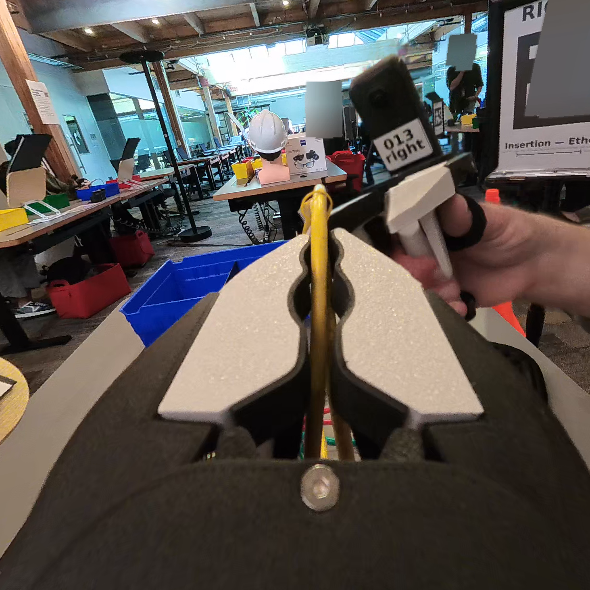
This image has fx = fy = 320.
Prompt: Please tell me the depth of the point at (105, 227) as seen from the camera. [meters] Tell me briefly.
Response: Seen from the camera, the point at (105, 227) lies at a depth of 3.210 meters.

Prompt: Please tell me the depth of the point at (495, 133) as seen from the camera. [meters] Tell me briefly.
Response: Seen from the camera, the point at (495, 133) lies at a depth of 0.578 meters.

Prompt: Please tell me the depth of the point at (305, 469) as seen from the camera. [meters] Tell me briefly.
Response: Seen from the camera, the point at (305, 469) lies at a depth of 0.054 meters.

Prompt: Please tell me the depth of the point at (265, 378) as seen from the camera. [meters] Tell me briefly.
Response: Seen from the camera, the point at (265, 378) lies at a depth of 0.072 meters.

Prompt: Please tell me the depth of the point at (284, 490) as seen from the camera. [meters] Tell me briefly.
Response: Seen from the camera, the point at (284, 490) lies at a depth of 0.052 meters.

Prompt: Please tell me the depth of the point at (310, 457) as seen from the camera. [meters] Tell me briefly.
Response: Seen from the camera, the point at (310, 457) lies at a depth of 0.113 meters.

